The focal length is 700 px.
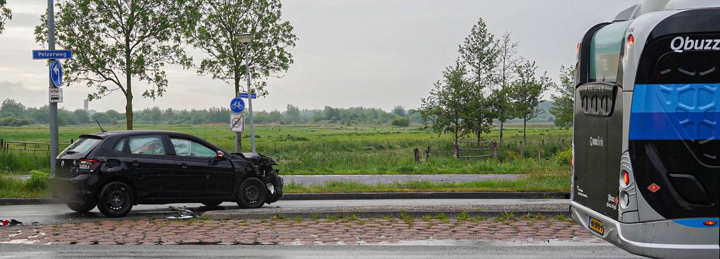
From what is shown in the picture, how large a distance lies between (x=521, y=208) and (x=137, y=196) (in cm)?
654

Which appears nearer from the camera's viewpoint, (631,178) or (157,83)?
(631,178)

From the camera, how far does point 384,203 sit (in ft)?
50.4

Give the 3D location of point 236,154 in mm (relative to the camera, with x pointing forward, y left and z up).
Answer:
(13127, 2314, -465)

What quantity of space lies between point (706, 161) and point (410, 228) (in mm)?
4771

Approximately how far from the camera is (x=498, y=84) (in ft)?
126

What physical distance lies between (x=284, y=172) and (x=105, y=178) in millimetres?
14020

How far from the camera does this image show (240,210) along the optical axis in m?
11.9

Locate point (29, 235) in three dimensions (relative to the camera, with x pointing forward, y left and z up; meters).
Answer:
(9.62, 4.58, -1.47)

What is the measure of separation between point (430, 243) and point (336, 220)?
2.59m

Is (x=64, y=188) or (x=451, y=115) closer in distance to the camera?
(x=64, y=188)

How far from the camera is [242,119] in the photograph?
22.1 metres

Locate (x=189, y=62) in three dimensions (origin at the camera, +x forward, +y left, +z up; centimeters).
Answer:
(3941, 965, 376)

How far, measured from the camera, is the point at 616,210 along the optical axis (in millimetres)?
6525

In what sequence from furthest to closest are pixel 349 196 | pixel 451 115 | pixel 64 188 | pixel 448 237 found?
pixel 451 115, pixel 349 196, pixel 64 188, pixel 448 237

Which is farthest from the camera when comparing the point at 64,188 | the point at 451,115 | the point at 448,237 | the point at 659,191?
the point at 451,115

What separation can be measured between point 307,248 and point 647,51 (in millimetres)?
4459

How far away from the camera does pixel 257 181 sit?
13062mm

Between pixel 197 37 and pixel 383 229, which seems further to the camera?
pixel 197 37

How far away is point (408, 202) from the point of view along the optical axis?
15691 millimetres

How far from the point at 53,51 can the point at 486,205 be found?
1043 cm

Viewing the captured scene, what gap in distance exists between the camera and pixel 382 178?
22904 mm

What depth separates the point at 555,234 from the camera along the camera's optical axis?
9555mm
